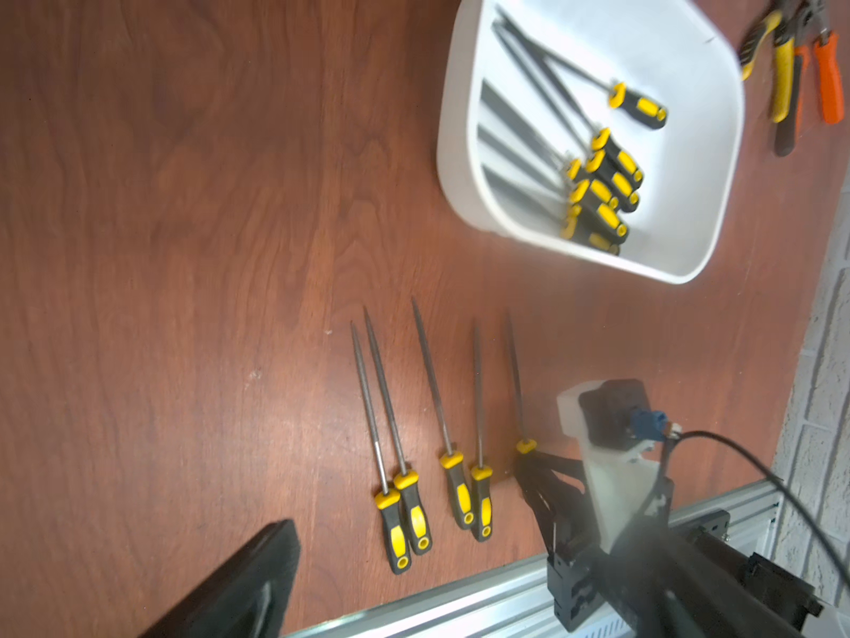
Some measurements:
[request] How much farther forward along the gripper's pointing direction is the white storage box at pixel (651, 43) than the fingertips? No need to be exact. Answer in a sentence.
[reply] The forward offset of the white storage box at pixel (651, 43) from the gripper's fingertips along the gripper's axis is 0.27 m.
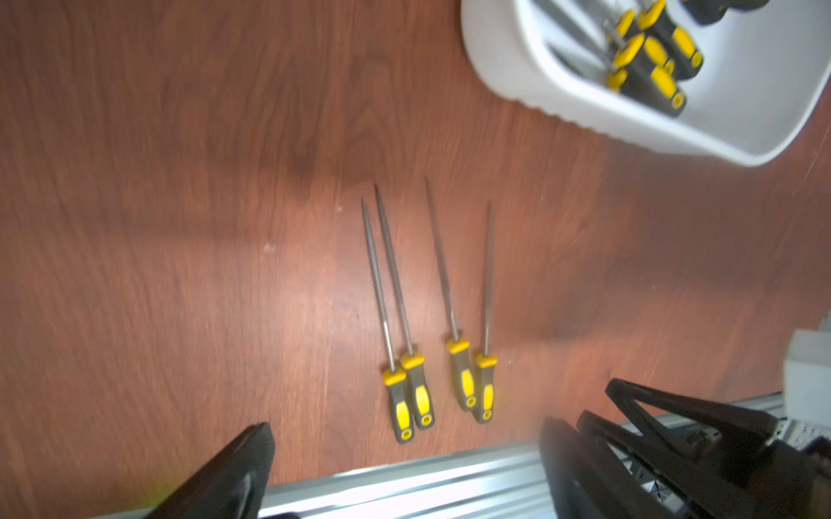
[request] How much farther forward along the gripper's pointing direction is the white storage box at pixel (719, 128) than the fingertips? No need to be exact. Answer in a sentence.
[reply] The forward offset of the white storage box at pixel (719, 128) from the gripper's fingertips along the gripper's axis is 0.18 m.
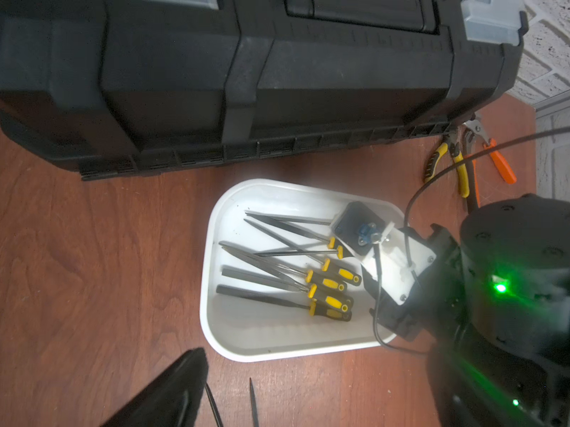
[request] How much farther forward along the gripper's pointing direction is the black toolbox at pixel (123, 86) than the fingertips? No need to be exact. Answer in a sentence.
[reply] The forward offset of the black toolbox at pixel (123, 86) from the gripper's fingertips along the gripper's axis is 0.06 m.
